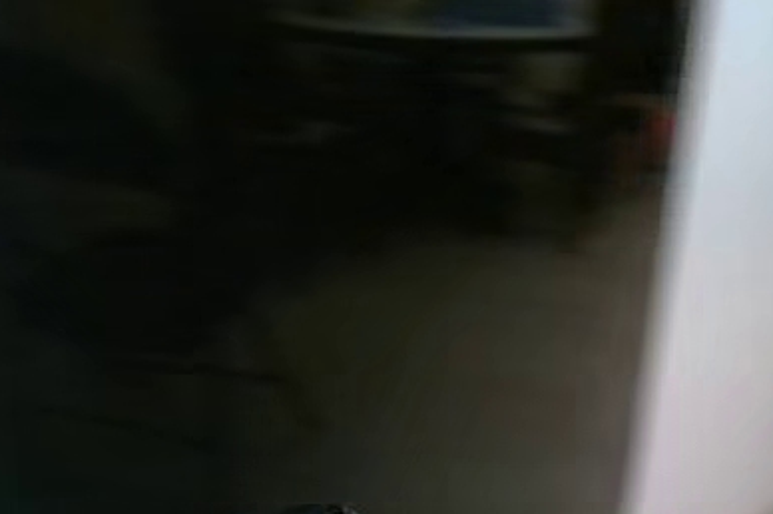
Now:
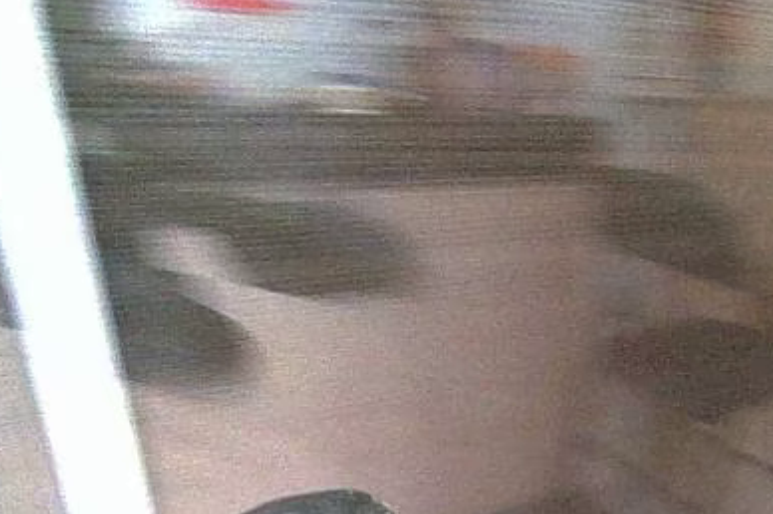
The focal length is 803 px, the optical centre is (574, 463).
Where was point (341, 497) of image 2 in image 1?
on the gripper
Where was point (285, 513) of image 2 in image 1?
on the gripper
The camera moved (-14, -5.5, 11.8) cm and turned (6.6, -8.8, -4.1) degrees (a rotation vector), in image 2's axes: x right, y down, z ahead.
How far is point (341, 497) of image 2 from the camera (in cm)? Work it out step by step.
In image 1: it moves with the camera, so can't triangulate
Depth ≈ 9.4 cm
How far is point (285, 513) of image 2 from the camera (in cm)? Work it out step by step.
In image 1: it moves with the camera, so can't triangulate
Depth ≈ 8.3 cm
